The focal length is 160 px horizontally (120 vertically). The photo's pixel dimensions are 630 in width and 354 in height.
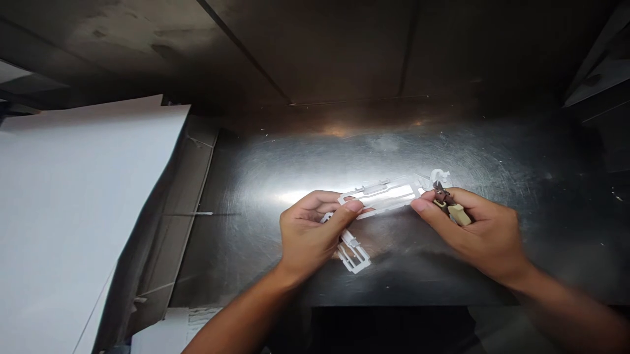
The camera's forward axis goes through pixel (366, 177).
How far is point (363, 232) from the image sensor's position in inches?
11.24

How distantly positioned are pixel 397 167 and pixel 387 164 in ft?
0.074

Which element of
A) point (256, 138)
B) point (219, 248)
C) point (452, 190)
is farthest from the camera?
point (256, 138)

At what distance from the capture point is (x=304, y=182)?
12.55 inches

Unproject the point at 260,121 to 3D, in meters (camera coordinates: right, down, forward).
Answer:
(-0.252, -0.177, 0.373)

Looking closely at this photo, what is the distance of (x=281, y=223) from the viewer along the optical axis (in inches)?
6.80

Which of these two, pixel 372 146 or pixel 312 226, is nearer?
pixel 312 226

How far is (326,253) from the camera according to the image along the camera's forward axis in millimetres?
166

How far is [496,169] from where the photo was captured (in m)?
0.305

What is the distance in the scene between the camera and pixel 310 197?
17.8cm

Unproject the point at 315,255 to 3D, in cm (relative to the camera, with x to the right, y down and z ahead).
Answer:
(-5.2, 10.9, 16.3)

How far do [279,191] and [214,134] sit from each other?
258 millimetres

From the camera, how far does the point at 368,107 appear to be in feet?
1.173

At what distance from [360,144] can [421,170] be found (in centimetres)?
14.5

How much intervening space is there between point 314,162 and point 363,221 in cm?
18.6

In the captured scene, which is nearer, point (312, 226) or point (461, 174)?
point (312, 226)

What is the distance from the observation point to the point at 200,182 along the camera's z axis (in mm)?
329

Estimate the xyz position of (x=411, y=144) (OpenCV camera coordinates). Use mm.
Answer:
(95, -90, 329)

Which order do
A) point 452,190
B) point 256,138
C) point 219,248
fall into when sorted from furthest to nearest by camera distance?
point 256,138 → point 219,248 → point 452,190

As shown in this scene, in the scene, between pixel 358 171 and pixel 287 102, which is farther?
pixel 287 102

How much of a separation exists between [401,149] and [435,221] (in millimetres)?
216

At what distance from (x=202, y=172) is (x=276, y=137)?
0.181m

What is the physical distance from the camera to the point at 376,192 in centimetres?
17.4
